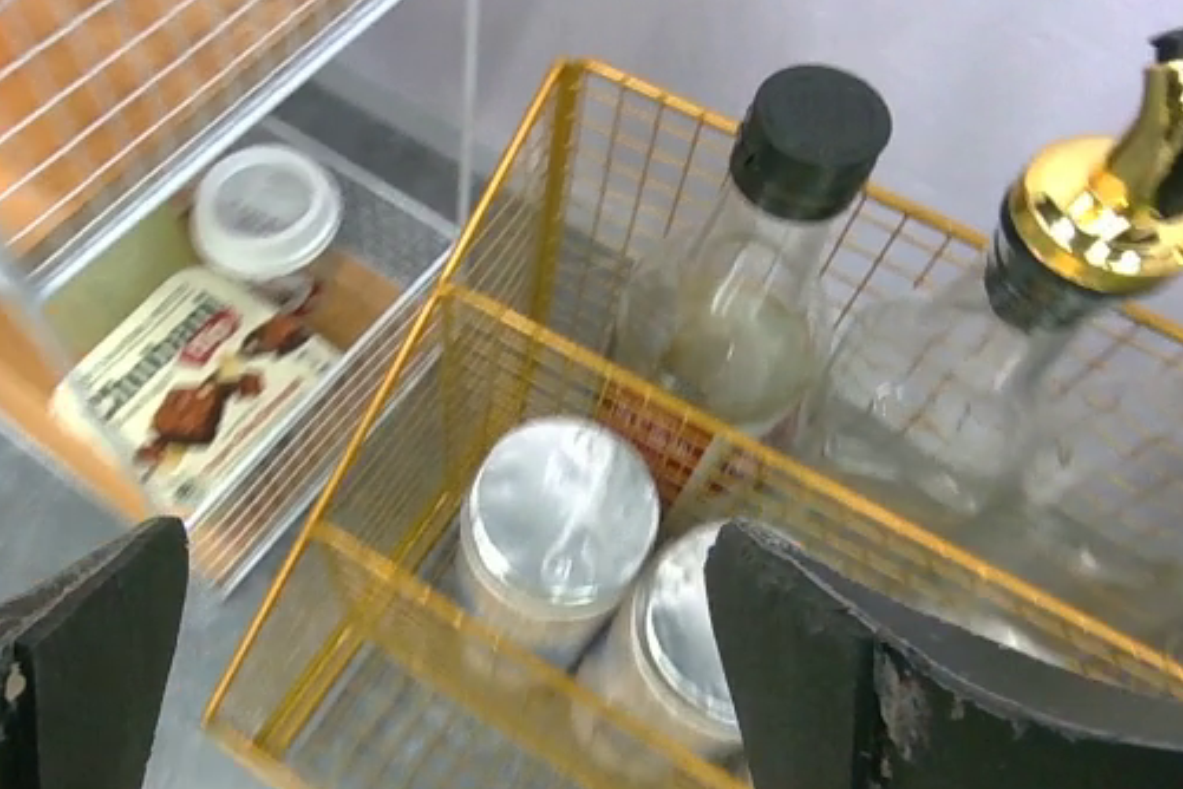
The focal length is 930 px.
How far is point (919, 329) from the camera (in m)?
0.225
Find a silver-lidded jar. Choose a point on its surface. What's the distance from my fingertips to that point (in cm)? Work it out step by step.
Where the fingertips would meet: pixel (442, 542), depth ≈ 14.9 cm
Silver-lidded jar: pixel (563, 504), depth ≈ 27.1 cm
Forward = object depth - fingertip depth = 27.1 - 14.9 = 12.2 cm
Right of the fingertips ≈ 3.3 cm
Down from the fingertips ≈ 0.4 cm
Distance = √(forward² + right² + down²) = √(12.2² + 3.3² + 0.4²) = 12.6 cm
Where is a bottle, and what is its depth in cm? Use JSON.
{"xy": [721, 322], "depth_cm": 26.2}
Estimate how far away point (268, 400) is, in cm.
43.7
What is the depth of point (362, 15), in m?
0.284
